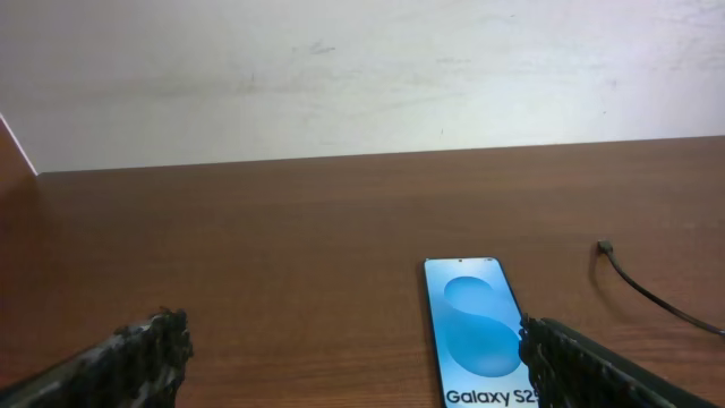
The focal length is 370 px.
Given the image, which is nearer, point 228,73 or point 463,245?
point 463,245

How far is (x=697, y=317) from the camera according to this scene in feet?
0.982

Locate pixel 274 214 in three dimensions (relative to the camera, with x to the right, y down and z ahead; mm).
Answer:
(-116, 13, 477)

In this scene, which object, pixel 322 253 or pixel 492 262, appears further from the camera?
pixel 322 253

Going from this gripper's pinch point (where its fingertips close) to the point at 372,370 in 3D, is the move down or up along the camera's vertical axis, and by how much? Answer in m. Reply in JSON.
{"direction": "down", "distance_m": 0.090}

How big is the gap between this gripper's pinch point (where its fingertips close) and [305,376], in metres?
0.206

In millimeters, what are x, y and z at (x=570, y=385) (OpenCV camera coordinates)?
(47, 41, 83)

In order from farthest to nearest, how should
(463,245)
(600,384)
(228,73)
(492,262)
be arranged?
1. (228,73)
2. (463,245)
3. (492,262)
4. (600,384)

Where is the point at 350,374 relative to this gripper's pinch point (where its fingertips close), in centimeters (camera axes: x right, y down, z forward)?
(-0.9, 9.2, 17.8)

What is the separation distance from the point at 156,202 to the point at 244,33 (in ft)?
0.902

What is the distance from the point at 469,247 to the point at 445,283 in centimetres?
7.1

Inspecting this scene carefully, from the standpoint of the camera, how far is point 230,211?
0.492 metres

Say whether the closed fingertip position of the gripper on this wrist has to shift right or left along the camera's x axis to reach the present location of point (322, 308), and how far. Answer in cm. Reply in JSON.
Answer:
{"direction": "left", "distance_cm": 3.7}

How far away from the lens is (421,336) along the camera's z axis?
300mm

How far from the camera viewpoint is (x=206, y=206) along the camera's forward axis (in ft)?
1.656

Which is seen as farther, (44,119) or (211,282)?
(44,119)

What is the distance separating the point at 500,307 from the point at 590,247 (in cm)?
14.7

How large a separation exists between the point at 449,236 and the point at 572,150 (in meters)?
0.334

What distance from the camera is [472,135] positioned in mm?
615

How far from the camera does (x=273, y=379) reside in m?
0.273

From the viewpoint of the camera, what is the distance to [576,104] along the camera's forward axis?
23.25 inches

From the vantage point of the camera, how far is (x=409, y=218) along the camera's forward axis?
1.488 ft

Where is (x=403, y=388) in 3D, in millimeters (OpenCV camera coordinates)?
(28, 130, 261)

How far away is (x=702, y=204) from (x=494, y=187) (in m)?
0.242

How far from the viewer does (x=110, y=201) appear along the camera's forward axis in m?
0.534

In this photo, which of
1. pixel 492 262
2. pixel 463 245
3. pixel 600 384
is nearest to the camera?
pixel 600 384

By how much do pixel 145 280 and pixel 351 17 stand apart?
1.410 feet
